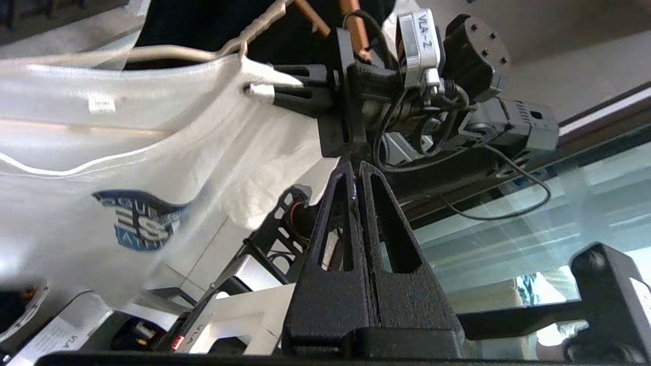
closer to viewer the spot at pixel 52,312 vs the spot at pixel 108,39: spot at pixel 52,312
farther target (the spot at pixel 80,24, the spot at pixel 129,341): spot at pixel 80,24
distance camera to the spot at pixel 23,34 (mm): 986
